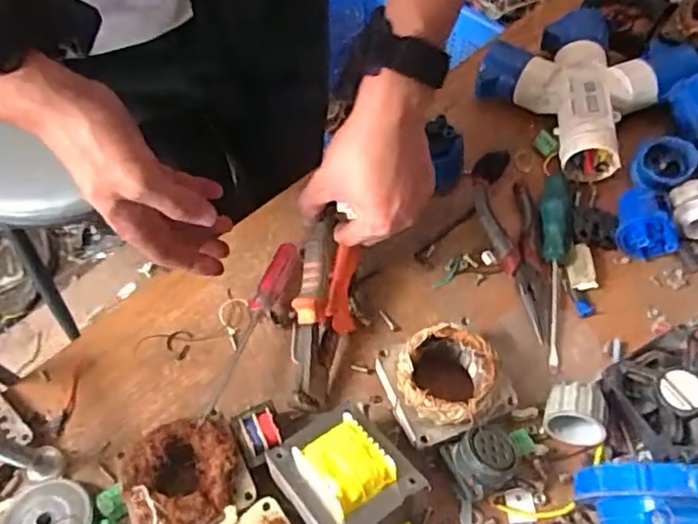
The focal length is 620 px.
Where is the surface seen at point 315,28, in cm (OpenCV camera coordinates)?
(-3.8, -26.7, 71.3)

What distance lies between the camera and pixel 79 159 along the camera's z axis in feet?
1.225

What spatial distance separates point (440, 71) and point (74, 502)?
1.293ft

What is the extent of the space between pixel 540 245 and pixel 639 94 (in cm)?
18.4

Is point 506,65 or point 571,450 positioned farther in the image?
point 506,65

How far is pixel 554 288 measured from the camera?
525mm

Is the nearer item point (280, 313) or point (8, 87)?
point (8, 87)

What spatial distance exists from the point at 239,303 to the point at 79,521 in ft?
0.662

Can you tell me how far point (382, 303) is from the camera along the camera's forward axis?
528 millimetres

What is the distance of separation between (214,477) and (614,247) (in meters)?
0.379

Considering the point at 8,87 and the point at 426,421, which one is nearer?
the point at 8,87

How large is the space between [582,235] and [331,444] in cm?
29.5

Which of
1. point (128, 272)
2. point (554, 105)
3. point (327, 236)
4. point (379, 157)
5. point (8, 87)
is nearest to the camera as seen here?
point (8, 87)

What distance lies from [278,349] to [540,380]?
0.211 meters

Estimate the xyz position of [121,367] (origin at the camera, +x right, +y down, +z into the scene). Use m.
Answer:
(-0.188, 0.087, 0.514)

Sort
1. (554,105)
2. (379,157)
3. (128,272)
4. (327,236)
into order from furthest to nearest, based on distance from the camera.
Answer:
(128,272)
(554,105)
(327,236)
(379,157)

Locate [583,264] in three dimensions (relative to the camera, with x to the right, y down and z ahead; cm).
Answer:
(20.1, 0.2, 53.4)

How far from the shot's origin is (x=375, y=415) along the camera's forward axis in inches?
19.05

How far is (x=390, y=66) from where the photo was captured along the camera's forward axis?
0.400 metres

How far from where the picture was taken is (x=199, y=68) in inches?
25.08

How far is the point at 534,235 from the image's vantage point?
0.545m

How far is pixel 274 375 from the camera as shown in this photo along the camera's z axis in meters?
0.507

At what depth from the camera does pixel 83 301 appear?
134.3 centimetres
